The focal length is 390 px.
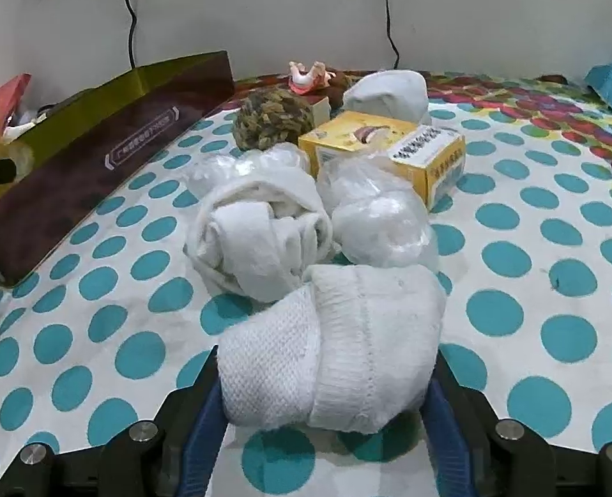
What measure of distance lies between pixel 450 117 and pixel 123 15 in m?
0.52

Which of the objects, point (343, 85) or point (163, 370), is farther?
point (343, 85)

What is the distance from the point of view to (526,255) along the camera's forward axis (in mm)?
166

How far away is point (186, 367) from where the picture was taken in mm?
148

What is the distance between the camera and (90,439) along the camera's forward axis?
0.407ft

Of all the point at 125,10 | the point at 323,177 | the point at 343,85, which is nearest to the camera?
the point at 323,177

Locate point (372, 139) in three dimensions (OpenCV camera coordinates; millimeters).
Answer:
(37, -62, 215)

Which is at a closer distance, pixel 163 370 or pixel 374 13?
pixel 163 370

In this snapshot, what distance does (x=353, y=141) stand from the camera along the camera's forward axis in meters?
0.22

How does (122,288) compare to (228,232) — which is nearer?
(228,232)

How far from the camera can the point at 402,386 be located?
9.6cm

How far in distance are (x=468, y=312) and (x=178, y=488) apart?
126 millimetres

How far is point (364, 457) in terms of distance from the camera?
111 mm

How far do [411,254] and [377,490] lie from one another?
89mm

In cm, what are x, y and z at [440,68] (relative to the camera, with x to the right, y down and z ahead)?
(15.9, -21.7, 41.8)

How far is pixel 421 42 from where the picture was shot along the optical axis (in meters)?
0.41

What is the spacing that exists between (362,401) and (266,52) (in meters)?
0.49

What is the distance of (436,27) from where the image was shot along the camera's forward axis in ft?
1.27

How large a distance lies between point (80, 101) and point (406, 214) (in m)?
0.42

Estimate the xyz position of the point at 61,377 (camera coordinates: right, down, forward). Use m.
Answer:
(-0.114, 0.059, 0.150)

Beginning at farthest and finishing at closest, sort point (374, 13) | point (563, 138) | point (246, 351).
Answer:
point (374, 13) → point (563, 138) → point (246, 351)

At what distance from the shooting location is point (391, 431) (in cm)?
11.6

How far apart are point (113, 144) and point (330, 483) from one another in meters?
0.28
